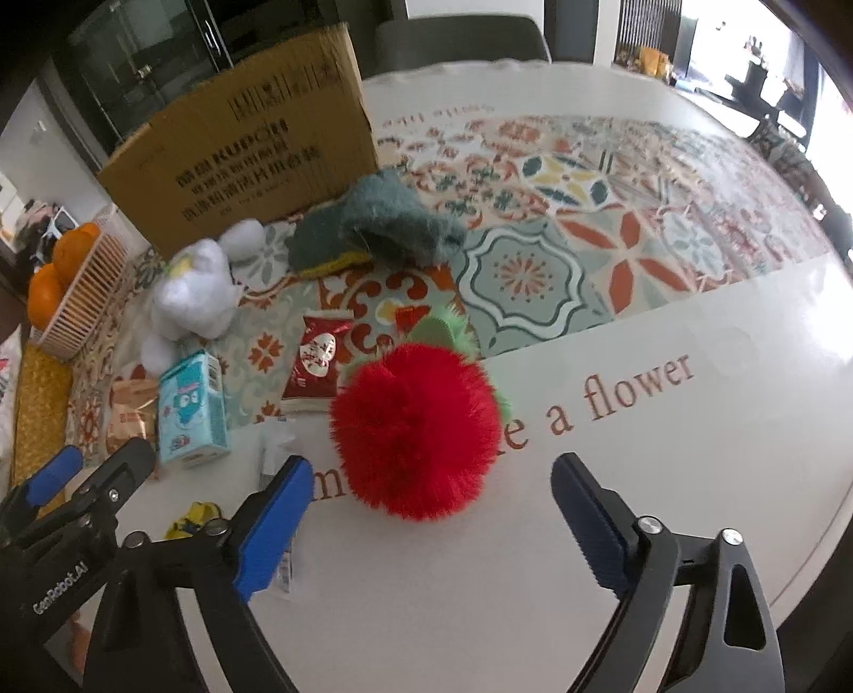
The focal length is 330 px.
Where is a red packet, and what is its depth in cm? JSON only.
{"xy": [312, 383], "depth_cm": 17.6}
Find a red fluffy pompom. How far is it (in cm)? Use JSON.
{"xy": [416, 422], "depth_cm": 12.3}
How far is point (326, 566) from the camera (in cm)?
15.0
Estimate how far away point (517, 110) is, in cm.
31.2
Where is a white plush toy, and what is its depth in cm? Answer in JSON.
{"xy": [196, 297], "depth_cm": 17.2}
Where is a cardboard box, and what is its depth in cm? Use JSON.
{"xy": [273, 138], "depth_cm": 18.4}
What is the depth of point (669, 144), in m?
0.28
